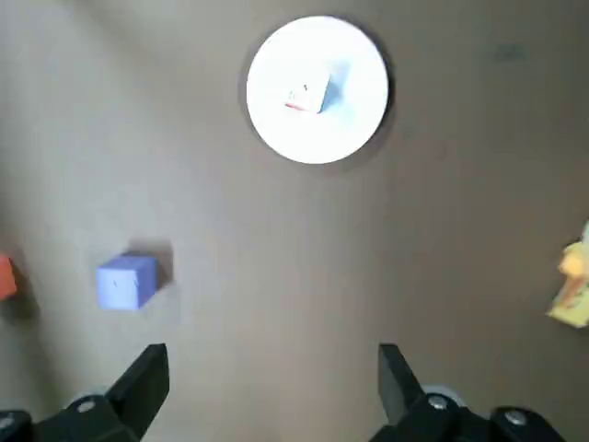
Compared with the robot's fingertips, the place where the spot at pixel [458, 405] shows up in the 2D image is lower.
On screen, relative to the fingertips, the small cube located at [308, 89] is higher.
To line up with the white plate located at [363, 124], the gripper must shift right.
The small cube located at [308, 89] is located 35.7 cm from the end effector's fingertips.
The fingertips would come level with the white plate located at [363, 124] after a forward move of 34.0 cm.
